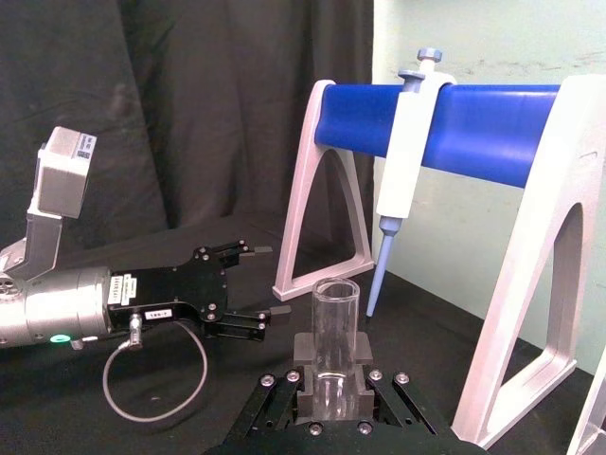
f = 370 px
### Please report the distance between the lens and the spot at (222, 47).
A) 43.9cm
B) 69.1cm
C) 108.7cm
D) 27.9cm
B

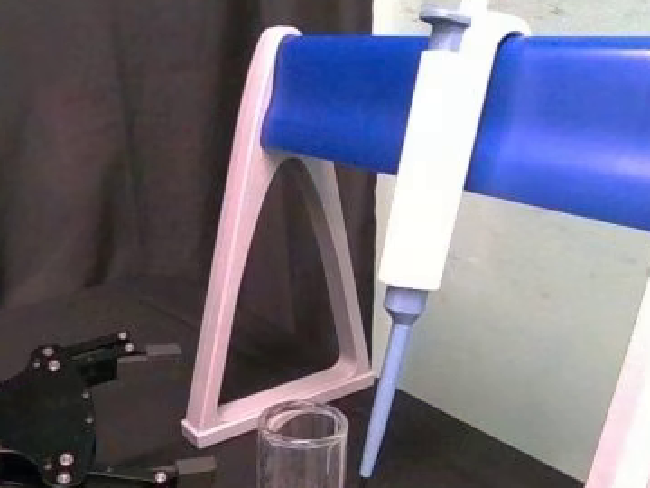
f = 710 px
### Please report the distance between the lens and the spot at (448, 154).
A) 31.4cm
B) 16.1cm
A

